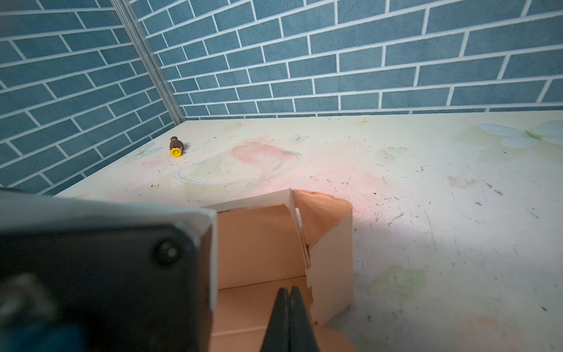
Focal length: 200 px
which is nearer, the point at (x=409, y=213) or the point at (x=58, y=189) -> The point at (x=409, y=213)
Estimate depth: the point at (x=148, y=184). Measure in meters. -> 0.425 meters
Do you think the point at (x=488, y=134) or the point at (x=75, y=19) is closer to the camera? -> The point at (x=488, y=134)
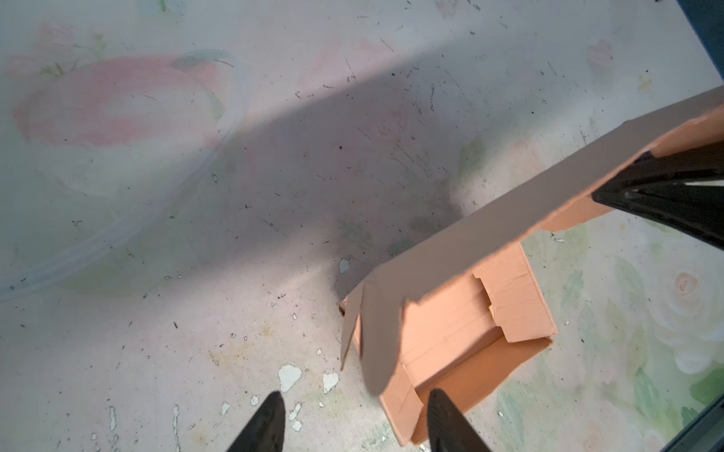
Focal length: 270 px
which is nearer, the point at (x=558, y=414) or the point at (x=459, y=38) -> The point at (x=558, y=414)
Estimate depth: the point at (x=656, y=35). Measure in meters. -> 0.375 meters
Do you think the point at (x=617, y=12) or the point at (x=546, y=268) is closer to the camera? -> The point at (x=546, y=268)
